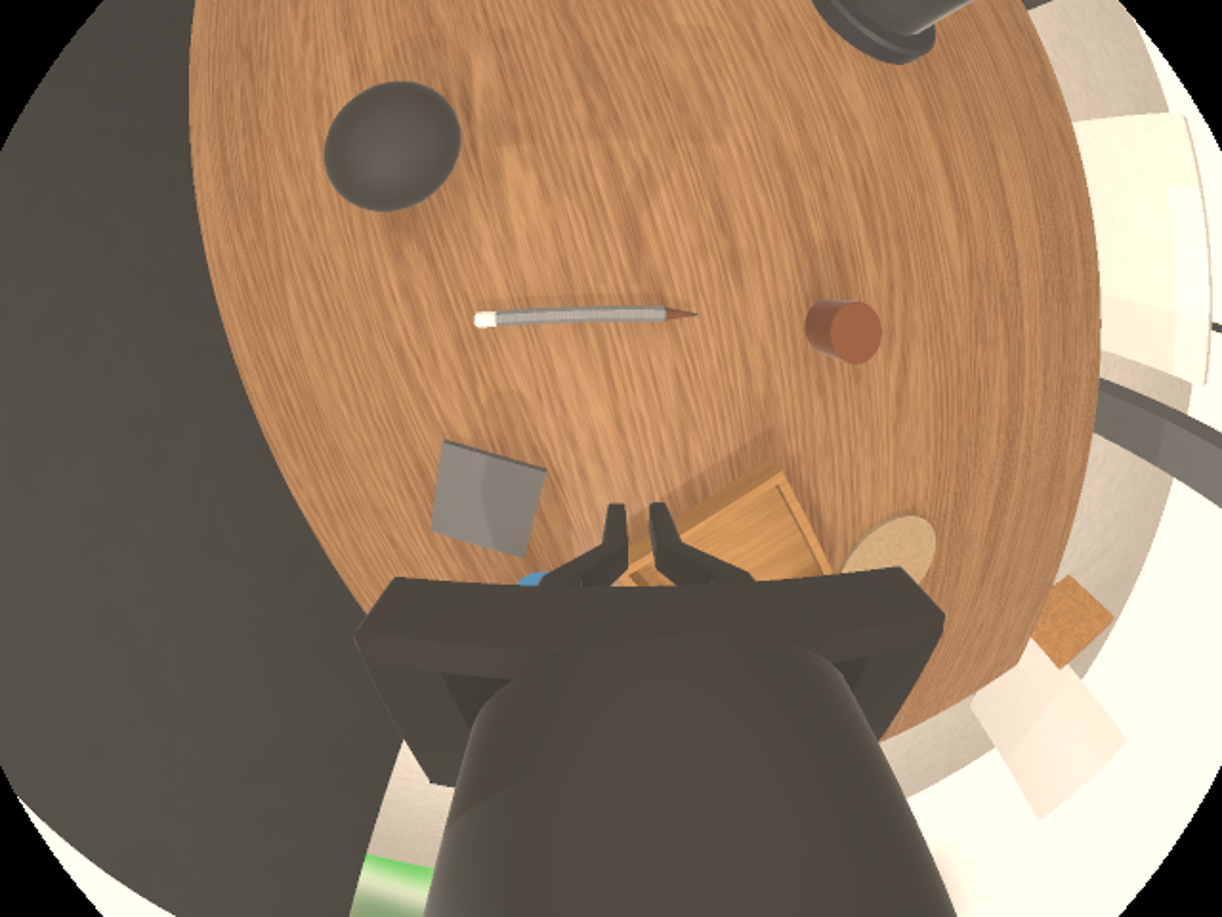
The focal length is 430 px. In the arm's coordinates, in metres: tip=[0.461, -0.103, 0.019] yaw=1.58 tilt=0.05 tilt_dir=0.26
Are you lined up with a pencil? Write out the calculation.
Pencil: at (577, 316)
Where the gripper would land: (626, 441)
Gap right in the image ≈ -0.024 m
Gap up in the image ≈ 0.069 m
Image right, in the arm's axes = (cos(yaw), sin(yaw)) = (cos(1.58), sin(1.58)) = (-0.009, 1.000)
Image up, in the arm's axes = (-sin(yaw), cos(yaw)) = (-1.000, -0.009)
Move = gap right * image right + gap up * image up = -0.024 * (-0.009, 1.000) + 0.069 * (-1.000, -0.009) = (-0.069, -0.025) m
Target = tip + move = (0.461, -0.103) + (-0.069, -0.025) = (0.392, -0.128) m
Distance to move = sqrt((-0.069)^2 + (-0.025)^2) = 0.073 m
Lined up (within 0.02 m)? 0.073 >= 0.02, so no
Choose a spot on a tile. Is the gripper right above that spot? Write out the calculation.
Tile: at (485, 497)
Where the gripper would land: (626, 441)
Gap right in the image ≈ -0.082 m
Gap up in the image ≈ -0.032 m
Image right, in the arm's axes = (cos(yaw), sin(yaw)) = (cos(1.58), sin(1.58)) = (-0.009, 1.000)
Image up, in the arm's axes = (-sin(yaw), cos(yaw)) = (-1.000, -0.009)
Move = gap right * image right + gap up * image up = -0.082 * (-0.009, 1.000) + (-0.032) * (-1.000, -0.009) = (0.033, -0.082) m
Target = tip + move = (0.461, -0.103) + (0.033, -0.082) = (0.494, -0.185) m
Distance to move = sqrt(0.033^2 + (-0.082)^2) = 0.088 m
Lined up (within 0.02 m)? 0.088 >= 0.02, so no
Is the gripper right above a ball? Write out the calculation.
Ball: at (392, 146)
Where the gripper would land: (626, 441)
Gap right in the image ≈ -0.096 m
Gap up in the image ≈ 0.151 m
Image right, in the arm's axes = (cos(yaw), sin(yaw)) = (cos(1.58), sin(1.58)) = (-0.009, 1.000)
Image up, in the arm's axes = (-sin(yaw), cos(yaw)) = (-1.000, -0.009)
Move = gap right * image right + gap up * image up = -0.096 * (-0.009, 1.000) + 0.151 * (-1.000, -0.009) = (-0.150, -0.097) m
Target = tip + move = (0.461, -0.103) + (-0.150, -0.097) = (0.311, -0.200) m
Distance to move = sqrt((-0.150)^2 + (-0.097)^2) = 0.179 m
Lined up (within 0.02 m)? 0.179 >= 0.02, so no
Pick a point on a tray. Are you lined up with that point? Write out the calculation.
Tray: at (745, 533)
Where the gripper would land: (626, 441)
Gap right in the image ≈ 0.076 m
Gap up in the image ≈ -0.062 m
Image right, in the arm's axes = (cos(yaw), sin(yaw)) = (cos(1.58), sin(1.58)) = (-0.009, 1.000)
Image up, in the arm's axes = (-sin(yaw), cos(yaw)) = (-1.000, -0.009)
Move = gap right * image right + gap up * image up = 0.076 * (-0.009, 1.000) + (-0.062) * (-1.000, -0.009) = (0.061, 0.077) m
Target = tip + move = (0.461, -0.103) + (0.061, 0.077) = (0.522, -0.026) m
Distance to move = sqrt(0.061^2 + 0.077^2) = 0.098 m
Lined up (within 0.02 m)? 0.098 >= 0.02, so no
